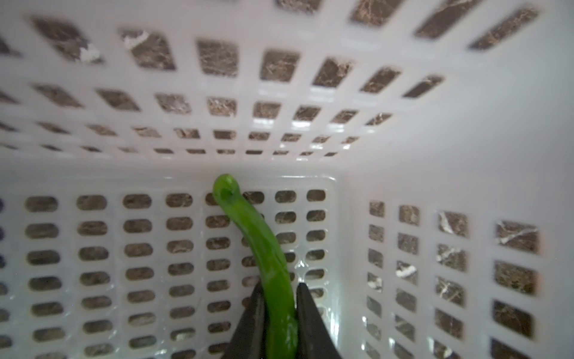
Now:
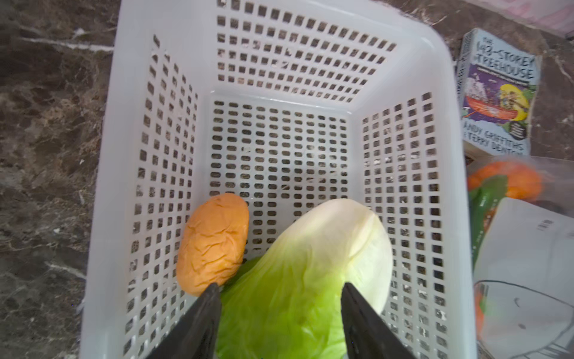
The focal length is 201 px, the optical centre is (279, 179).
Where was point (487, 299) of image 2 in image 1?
out of view
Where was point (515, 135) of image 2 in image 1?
out of view
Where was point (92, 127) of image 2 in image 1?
out of view
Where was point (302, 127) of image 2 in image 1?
[182, 238]
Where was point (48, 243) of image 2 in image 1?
out of view
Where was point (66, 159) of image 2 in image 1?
out of view
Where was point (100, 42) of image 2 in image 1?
out of view
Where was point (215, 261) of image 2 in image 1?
out of view
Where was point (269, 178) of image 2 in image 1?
out of view
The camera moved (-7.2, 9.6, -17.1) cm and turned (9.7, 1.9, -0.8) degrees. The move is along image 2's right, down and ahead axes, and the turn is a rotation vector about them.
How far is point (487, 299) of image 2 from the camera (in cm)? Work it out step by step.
In image 1: out of view, so can't triangulate
Depth by eye ≈ 21.3 cm
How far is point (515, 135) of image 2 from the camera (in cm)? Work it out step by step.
In image 1: out of view, so can't triangulate
Depth by eye ≈ 32.1 cm
